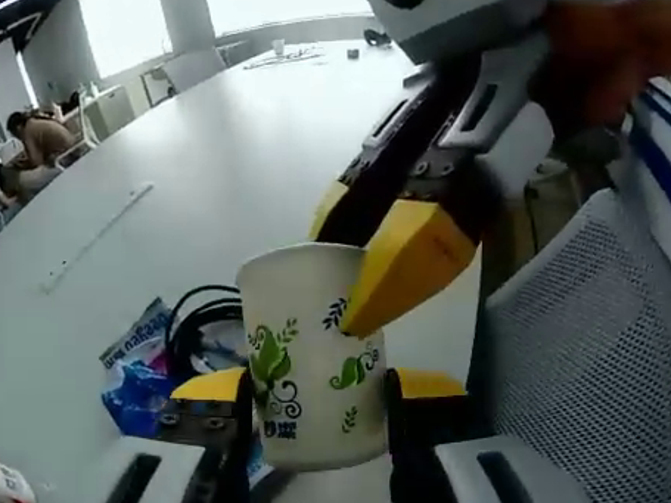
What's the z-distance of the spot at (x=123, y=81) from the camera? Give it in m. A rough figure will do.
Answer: 2.84 m
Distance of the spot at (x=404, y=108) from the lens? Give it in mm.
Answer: 140 mm
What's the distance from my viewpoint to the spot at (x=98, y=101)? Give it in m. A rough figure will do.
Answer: 2.18 m
